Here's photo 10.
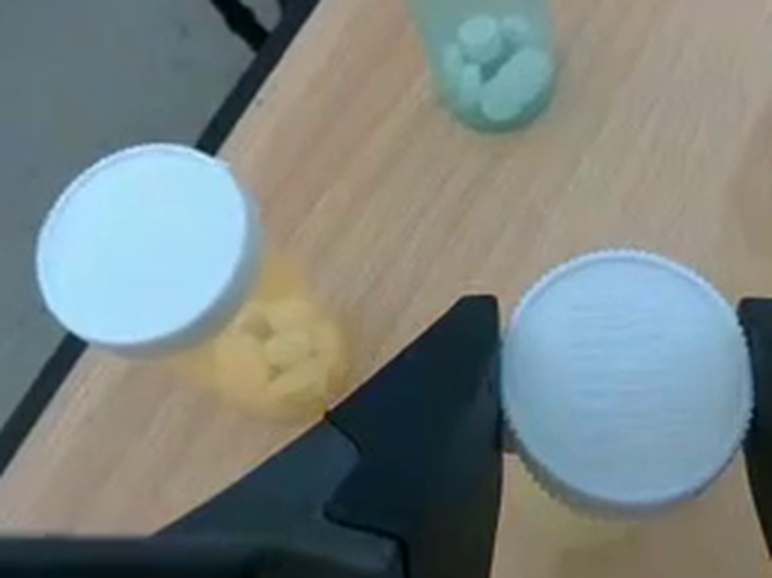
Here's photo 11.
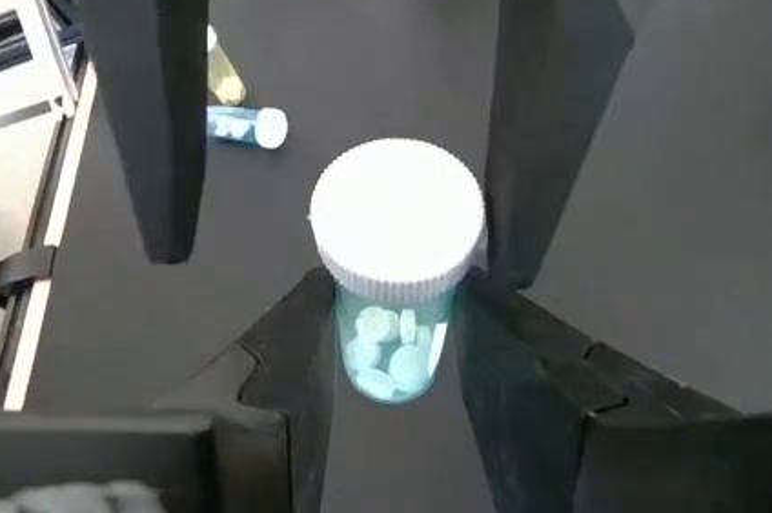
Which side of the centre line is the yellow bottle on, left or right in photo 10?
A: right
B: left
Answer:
B
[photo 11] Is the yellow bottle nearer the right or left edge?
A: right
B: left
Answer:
B
